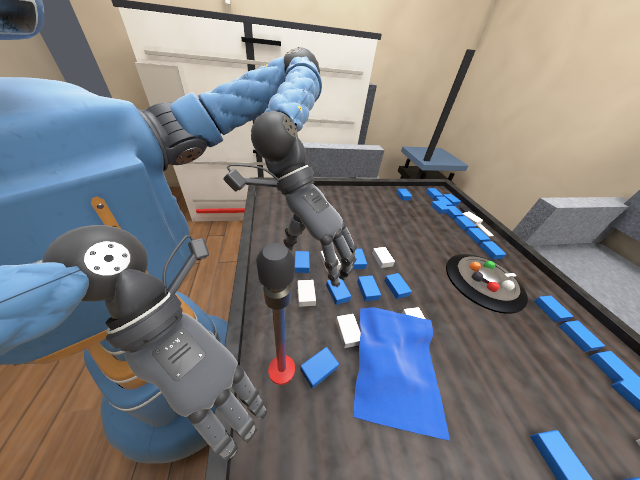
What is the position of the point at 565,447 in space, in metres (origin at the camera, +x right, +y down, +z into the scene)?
(0.488, 0.413, 0.452)

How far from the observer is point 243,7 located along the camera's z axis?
1651mm

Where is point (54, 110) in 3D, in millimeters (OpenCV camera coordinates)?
(-384, -187, 328)

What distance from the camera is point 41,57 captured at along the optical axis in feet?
5.808

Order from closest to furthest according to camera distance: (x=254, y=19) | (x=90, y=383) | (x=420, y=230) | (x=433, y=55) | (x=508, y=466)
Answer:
1. (x=508, y=466)
2. (x=420, y=230)
3. (x=90, y=383)
4. (x=254, y=19)
5. (x=433, y=55)

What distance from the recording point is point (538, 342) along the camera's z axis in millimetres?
650

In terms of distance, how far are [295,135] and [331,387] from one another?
0.529 metres

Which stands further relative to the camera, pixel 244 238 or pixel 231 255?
pixel 231 255

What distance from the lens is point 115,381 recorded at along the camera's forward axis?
0.641 meters

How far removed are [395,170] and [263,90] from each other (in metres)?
2.518

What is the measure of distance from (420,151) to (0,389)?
309.0cm

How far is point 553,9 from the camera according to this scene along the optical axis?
147.0cm

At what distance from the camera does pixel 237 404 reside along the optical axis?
9.82 inches

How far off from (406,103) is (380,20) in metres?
0.703

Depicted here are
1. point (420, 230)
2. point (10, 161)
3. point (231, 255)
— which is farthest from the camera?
point (231, 255)

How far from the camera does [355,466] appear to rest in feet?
1.394

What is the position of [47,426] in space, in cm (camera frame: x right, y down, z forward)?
(-114.1, 78.1, 95.1)

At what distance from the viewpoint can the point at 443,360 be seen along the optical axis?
1.927 ft

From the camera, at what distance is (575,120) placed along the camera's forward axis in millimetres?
1384

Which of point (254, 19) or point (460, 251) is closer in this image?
point (460, 251)

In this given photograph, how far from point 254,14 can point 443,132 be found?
2053 millimetres

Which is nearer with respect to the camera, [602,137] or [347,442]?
[347,442]

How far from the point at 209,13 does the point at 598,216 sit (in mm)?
2250
